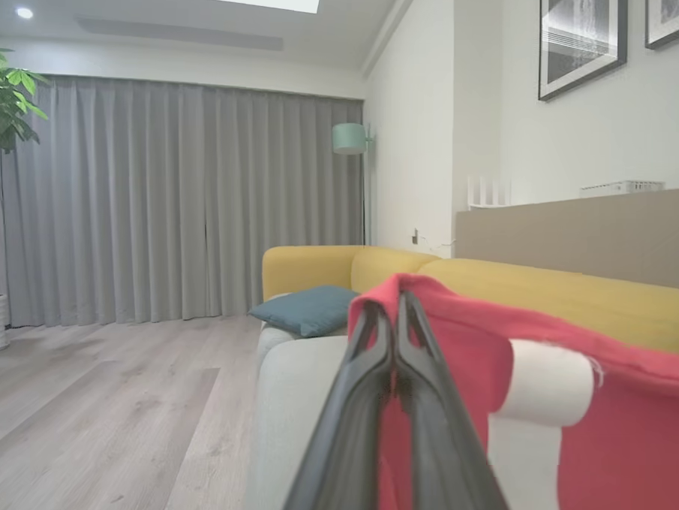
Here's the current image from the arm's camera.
(1) Give me the direct distance from the blue cushion located at (x=307, y=310) to the spot at (x=73, y=153). (in feet)
Solution: 9.5
(2) What is the distance between the spot at (x=133, y=146) and the spot at (x=113, y=323), measured point to point in feet?
Solution: 5.1
(3) Measure how much further back the spot at (x=392, y=188) is relative to the blue cushion located at (x=307, y=310). (in feet)
Solution: 3.8
(4) Compute the depth of the spot at (x=444, y=116) in camera coordinates. (in feet)
Solution: 6.2
(5) I need to know if the spot at (x=549, y=146) is closer than 3.2 ft to the camera. (Y/N)
Solution: N.
(6) What's the depth to the spot at (x=161, y=226) in feet?
Solution: 11.4
